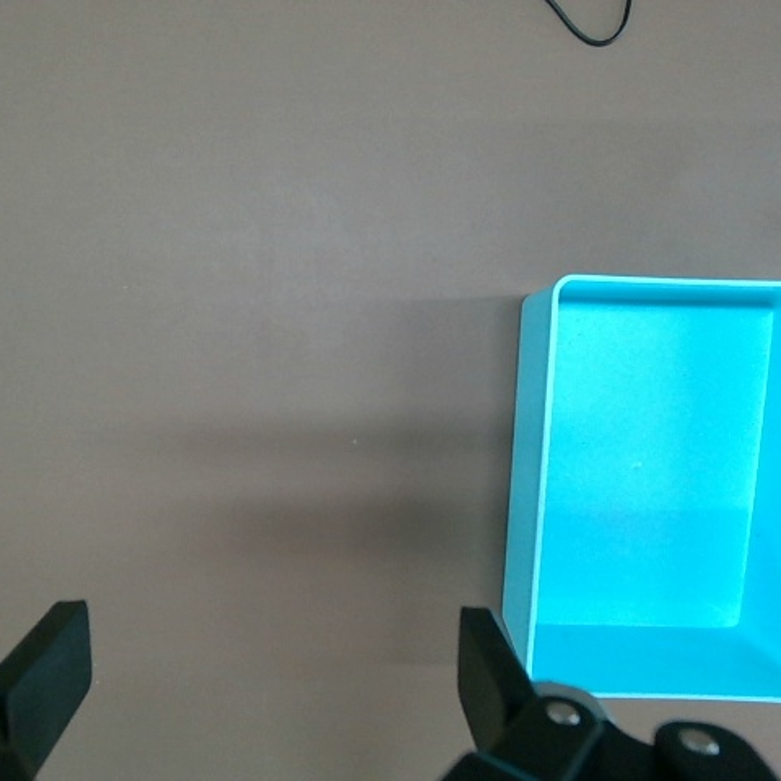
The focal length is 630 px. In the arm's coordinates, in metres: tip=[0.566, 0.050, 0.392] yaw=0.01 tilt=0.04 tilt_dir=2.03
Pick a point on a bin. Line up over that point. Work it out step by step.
Bin: pixel (521, 458)
Where the gripper would land: (312, 424)
Error right in the image ≈ 0.176 m
Error up in the image ≈ -0.027 m
Image right, in the arm's axes = (cos(yaw), sin(yaw)) = (cos(0.01), sin(0.01)) = (1.000, 0.010)
Image up, in the arm's axes = (-sin(yaw), cos(yaw)) = (-0.010, 1.000)
Move = error right × image right + error up × image up = 0.176 × (1.000, 0.010) + (-0.027) × (-0.010, 1.000) = (0.176, -0.025) m
New position = tip + move = (0.566, 0.050) + (0.176, -0.025) = (0.742, 0.025) m
Length of the move = √(0.176² + (-0.025)²) = 0.178 m
Already lined up (within 0.02 m)? 0.178 ≥ 0.02, so no
